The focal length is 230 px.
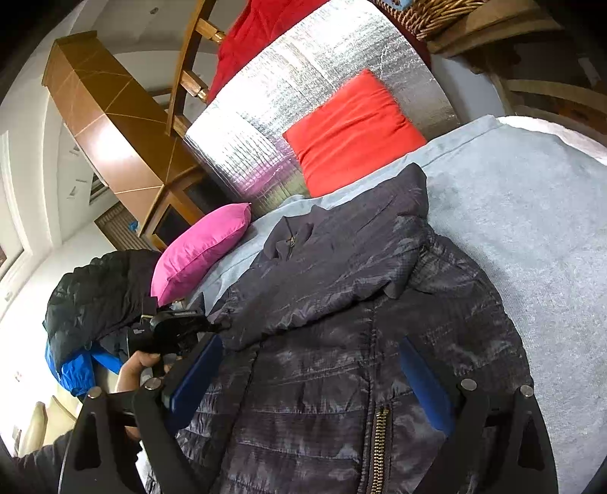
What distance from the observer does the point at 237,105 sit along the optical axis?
732 mm

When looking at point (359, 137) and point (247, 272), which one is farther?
point (359, 137)

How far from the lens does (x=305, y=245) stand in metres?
0.375

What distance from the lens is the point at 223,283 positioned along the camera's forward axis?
610 mm

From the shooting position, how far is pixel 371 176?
49.8 cm

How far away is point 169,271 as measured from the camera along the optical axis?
57.3 centimetres

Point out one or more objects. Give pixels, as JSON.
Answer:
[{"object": "pale grey bed cover", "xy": [531, 236]}]

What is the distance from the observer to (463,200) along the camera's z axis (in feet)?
0.750

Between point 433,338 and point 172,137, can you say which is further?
point 172,137

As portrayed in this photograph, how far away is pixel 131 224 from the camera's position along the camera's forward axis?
3173 millimetres

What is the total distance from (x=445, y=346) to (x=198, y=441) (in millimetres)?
275

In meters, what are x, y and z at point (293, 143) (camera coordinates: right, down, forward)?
(-0.051, -0.439, 0.764)

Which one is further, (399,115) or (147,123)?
(147,123)

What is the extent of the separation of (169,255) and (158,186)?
1.506ft

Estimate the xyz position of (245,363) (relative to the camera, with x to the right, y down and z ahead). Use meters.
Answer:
(-0.076, 0.118, 0.265)

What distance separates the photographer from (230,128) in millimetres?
807

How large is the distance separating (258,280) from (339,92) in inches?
25.74

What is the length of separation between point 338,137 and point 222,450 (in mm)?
761
